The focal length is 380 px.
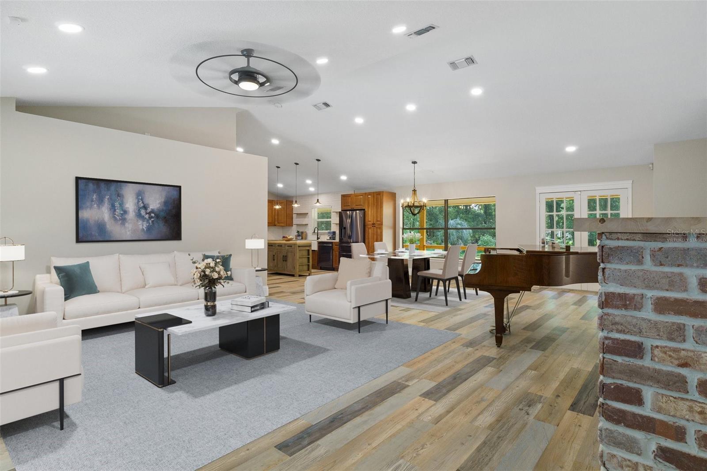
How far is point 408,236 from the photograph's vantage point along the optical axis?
7.46 meters

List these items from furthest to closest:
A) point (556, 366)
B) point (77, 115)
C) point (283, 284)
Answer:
point (283, 284) > point (77, 115) > point (556, 366)

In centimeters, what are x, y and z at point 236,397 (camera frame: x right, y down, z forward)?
(-81, 113, 261)

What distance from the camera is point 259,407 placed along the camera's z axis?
2475 millimetres

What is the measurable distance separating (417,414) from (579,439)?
2.95 ft

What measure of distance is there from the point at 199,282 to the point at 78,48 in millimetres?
2208

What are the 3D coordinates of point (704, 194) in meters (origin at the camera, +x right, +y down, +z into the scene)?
(4.99, -0.59, 5.33)

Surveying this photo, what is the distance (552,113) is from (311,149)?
4.56 metres

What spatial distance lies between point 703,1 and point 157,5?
4181 mm

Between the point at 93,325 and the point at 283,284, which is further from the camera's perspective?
the point at 283,284

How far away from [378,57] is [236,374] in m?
3.16

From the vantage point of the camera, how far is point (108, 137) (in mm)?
5012

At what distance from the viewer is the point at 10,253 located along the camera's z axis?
12.1ft

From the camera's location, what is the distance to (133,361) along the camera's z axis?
11.0 feet

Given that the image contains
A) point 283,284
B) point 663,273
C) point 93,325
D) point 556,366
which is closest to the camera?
point 663,273

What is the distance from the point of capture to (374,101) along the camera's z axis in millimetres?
5453

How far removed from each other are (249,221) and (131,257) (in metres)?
2.12

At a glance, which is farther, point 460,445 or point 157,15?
point 157,15

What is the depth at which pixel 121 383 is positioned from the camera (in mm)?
2855

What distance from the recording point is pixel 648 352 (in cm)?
103

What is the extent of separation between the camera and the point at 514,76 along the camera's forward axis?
4387mm

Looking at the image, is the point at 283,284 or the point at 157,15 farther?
the point at 283,284

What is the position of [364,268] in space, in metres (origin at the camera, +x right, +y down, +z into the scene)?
(0.15, 0.43, 4.87)
